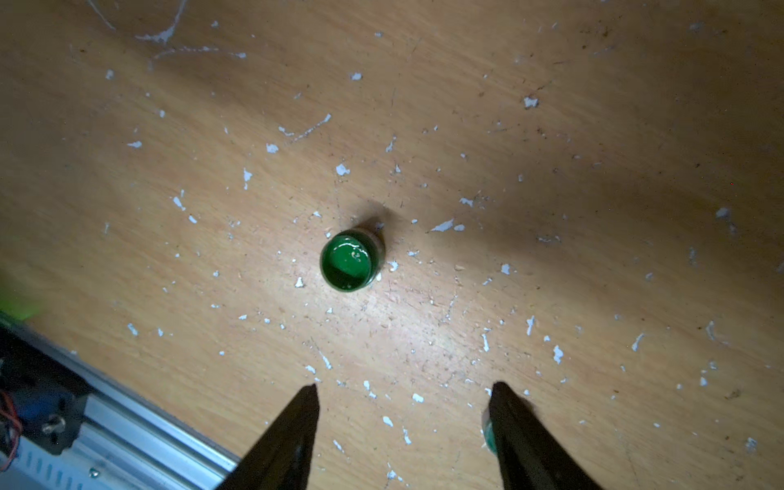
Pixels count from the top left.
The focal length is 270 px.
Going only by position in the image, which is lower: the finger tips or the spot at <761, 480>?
The spot at <761, 480>
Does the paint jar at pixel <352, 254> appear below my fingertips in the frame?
No
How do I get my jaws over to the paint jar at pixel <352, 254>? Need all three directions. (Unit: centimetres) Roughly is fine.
Left by 3 cm, up by 2 cm, forward by 7 cm
